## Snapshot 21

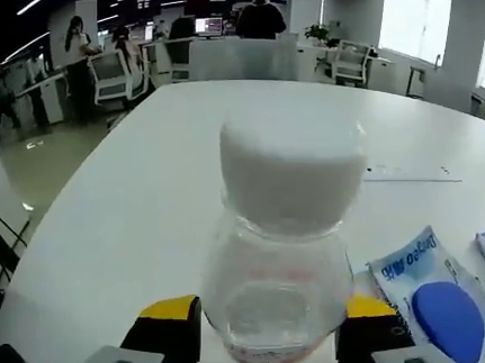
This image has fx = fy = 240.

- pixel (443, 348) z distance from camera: 0.109 m
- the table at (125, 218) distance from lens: 0.271 m
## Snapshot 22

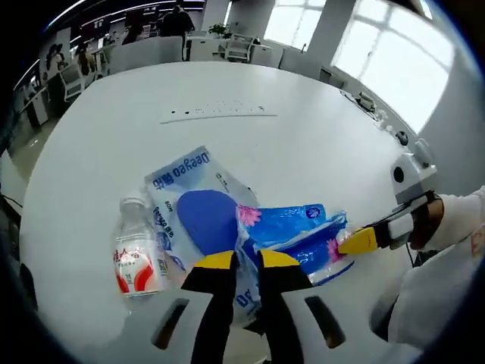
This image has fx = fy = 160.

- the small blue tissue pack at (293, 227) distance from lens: 0.183 m
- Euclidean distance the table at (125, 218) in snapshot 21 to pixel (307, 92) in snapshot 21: 0.625 m
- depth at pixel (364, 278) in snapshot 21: 0.193 m
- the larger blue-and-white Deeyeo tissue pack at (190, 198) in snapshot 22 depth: 0.193 m
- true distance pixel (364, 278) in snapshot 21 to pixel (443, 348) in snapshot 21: 0.111 m
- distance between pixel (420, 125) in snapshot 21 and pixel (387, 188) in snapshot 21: 0.411 m
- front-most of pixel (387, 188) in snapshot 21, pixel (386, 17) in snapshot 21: pixel (387, 188) in snapshot 21
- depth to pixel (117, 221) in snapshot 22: 0.158 m
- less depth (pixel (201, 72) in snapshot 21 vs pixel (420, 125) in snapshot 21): pixel (420, 125) in snapshot 21
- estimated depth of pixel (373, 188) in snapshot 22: 0.328 m
